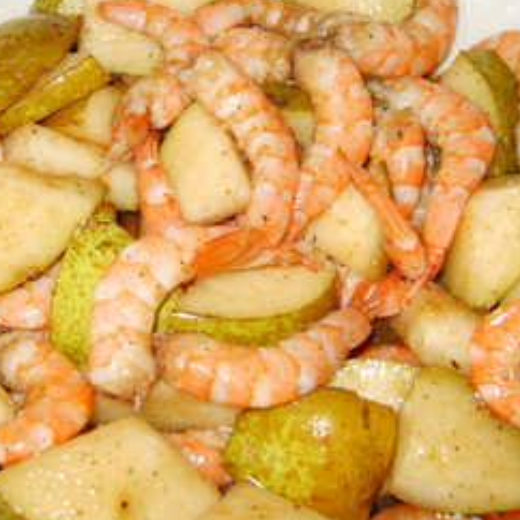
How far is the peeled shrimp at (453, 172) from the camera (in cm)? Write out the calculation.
Opposite edges: (376, 81), (438, 271)
Real size: about 5.9 cm
Size in pixels = sqrt((438 - 376)^2 + (271 - 81)^2) = 200 px
Focal length: about 980 px
Depth = focal length * real size / size in pixels = 980 * 5.9 / 200 = 28.9 cm
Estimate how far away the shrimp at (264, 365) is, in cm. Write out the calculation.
Opposite edges: (157, 363), (371, 330)
Real size: about 5.6 cm
Size in pixels = sqrt((371 - 157)^2 + (363 - 330)^2) = 217 px
Depth = focal length * real size / size in pixels = 980 * 5.6 / 217 = 25.3 cm
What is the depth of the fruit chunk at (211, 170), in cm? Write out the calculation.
Opposite edges: (191, 104), (238, 214)
Real size: about 3.6 cm
Size in pixels = sqrt((238 - 191)^2 + (214 - 104)^2) = 120 px
Depth = focal length * real size / size in pixels = 980 * 3.6 / 120 = 29.4 cm
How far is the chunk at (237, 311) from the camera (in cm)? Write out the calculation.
Opposite edges: (159, 313), (338, 302)
Real size: about 5.0 cm
Size in pixels = sqrt((338 - 159)^2 + (313 - 302)^2) = 179 px
Depth = focal length * real size / size in pixels = 980 * 5.0 / 179 = 27.4 cm
